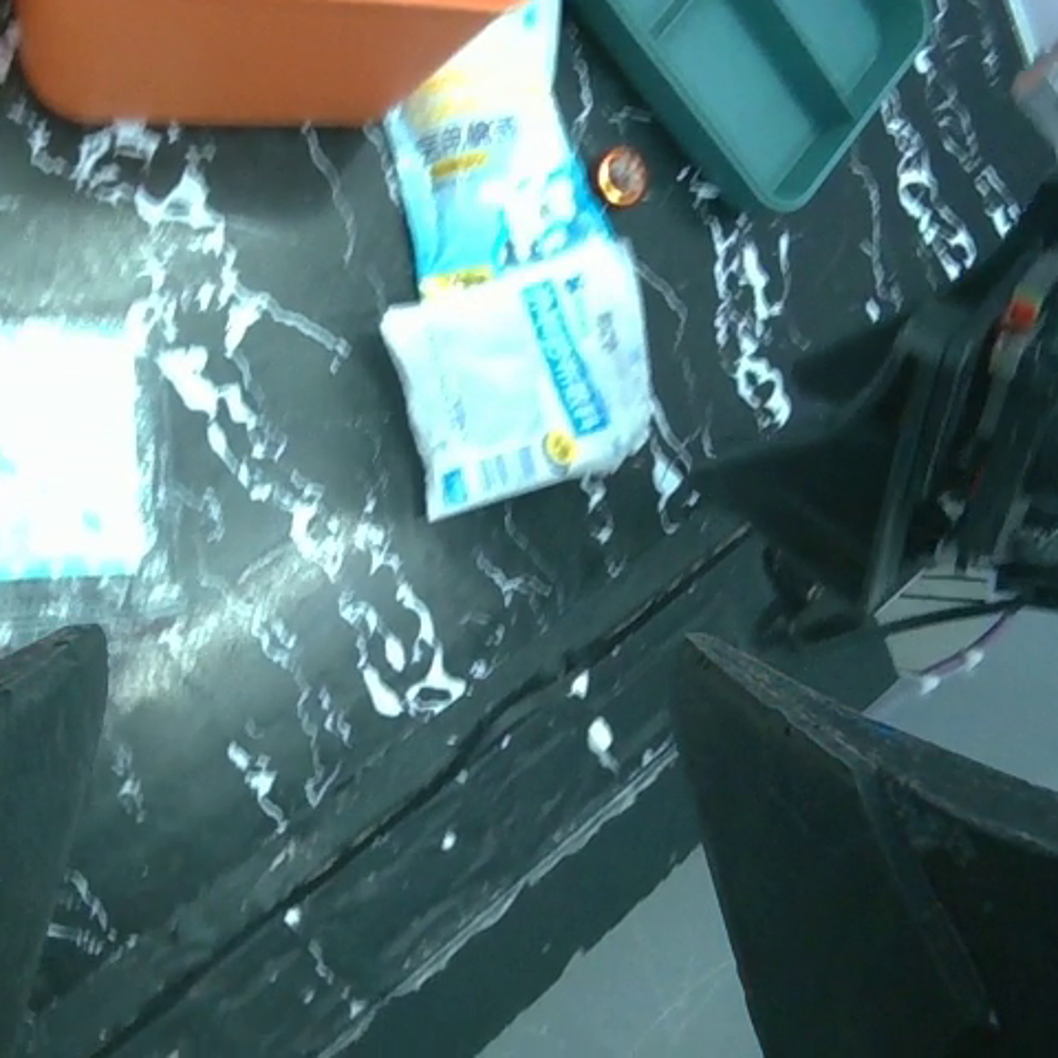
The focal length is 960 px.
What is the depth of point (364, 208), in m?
0.405
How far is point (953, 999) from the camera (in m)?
0.075
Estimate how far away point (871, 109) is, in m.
0.475
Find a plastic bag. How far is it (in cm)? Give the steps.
Pixel: (503, 210)
Edge pixels: (395, 167), (563, 129)
Span in the image = sqrt((563 - 395)**2 + (167 - 129)**2) = 172 px
Actual span ~ 7.3 cm
Depth = focal length * actual span / span in the image = 960 * 7.3 / 172 = 40.7 cm
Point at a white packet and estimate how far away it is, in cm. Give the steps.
Pixel: (516, 353)
Edge pixels: (409, 410), (644, 343)
Span in the image = sqrt((644 - 409)**2 + (410 - 343)**2) = 244 px
Actual span ~ 11.0 cm
Depth = focal length * actual span / span in the image = 960 * 11.0 / 244 = 43.3 cm
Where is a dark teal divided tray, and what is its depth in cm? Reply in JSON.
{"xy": [763, 76], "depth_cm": 48.1}
